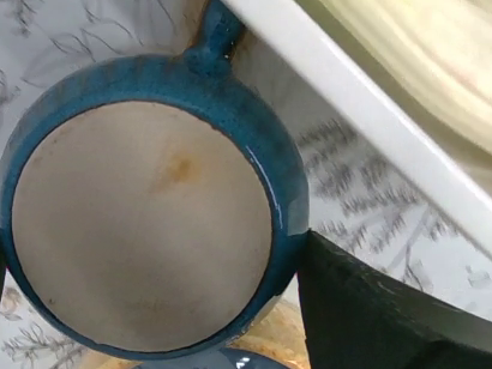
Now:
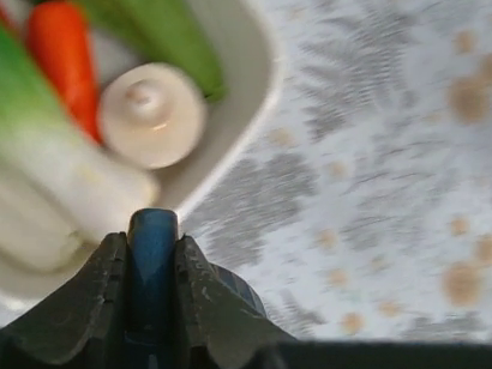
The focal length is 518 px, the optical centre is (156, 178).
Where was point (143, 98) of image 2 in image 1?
out of view
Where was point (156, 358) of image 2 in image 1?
moved
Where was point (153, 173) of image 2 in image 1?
out of view
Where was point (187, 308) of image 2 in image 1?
on the gripper
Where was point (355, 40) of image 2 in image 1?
out of view
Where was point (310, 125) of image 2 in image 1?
out of view
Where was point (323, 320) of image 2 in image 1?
out of view
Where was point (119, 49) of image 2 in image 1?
out of view
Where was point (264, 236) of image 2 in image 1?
out of view
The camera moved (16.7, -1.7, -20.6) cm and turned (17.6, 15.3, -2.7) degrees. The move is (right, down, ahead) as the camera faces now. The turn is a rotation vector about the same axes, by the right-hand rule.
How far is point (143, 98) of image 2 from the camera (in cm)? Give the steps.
Match in image 1: out of view, so can't triangulate
Depth ~ 33.6 cm
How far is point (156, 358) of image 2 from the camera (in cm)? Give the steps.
Match in image 1: it moved, so can't triangulate
Depth ~ 11.6 cm
